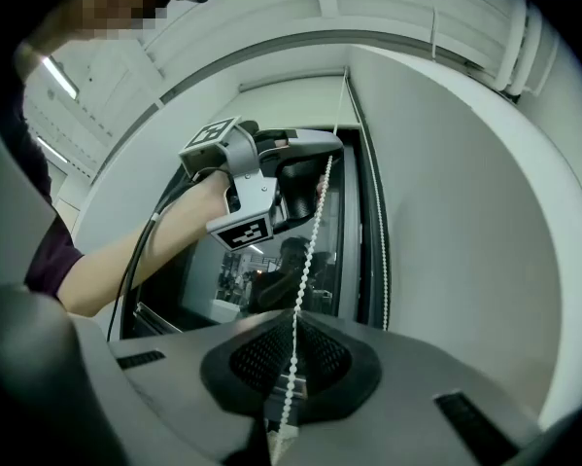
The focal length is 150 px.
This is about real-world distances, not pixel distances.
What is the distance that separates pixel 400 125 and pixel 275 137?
211mm

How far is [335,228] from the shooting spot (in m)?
0.332

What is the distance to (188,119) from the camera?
1.745ft

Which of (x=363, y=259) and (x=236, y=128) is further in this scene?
(x=363, y=259)

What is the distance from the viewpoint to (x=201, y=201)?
14.8 centimetres

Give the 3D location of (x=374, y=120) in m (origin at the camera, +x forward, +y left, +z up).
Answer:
(0.312, -0.228, 0.312)

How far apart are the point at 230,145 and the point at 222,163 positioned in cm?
3.1

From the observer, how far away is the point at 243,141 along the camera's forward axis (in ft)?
0.420

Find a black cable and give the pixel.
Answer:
(140, 246)

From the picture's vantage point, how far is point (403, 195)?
193 mm

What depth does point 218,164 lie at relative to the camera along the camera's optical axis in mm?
155

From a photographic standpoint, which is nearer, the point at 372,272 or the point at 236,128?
the point at 236,128

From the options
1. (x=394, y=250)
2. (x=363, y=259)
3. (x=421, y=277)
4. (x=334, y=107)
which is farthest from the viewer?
(x=334, y=107)

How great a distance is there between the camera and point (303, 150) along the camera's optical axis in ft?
0.507

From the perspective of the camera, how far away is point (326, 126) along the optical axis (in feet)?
1.351

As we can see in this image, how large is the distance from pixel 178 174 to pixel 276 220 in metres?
0.634

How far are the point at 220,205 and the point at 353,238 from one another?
0.864ft

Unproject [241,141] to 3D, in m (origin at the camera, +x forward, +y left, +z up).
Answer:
(0.128, 0.049, 0.091)

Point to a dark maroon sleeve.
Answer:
(50, 263)
